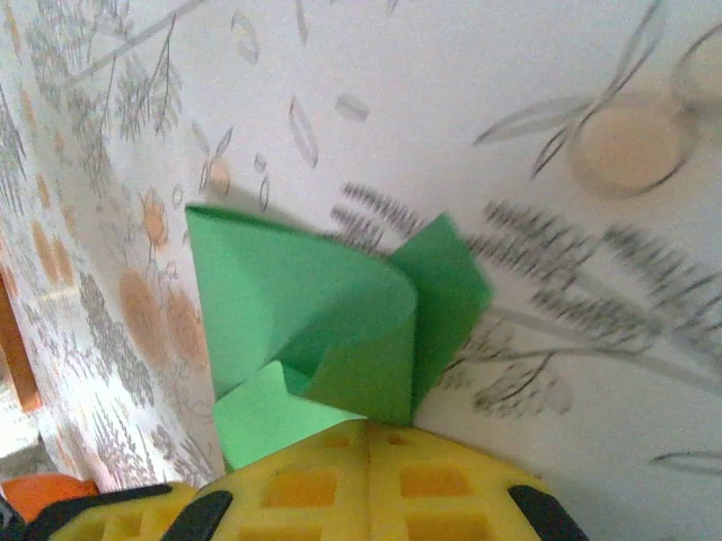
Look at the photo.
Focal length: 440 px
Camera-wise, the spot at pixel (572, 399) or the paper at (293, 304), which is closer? The spot at pixel (572, 399).
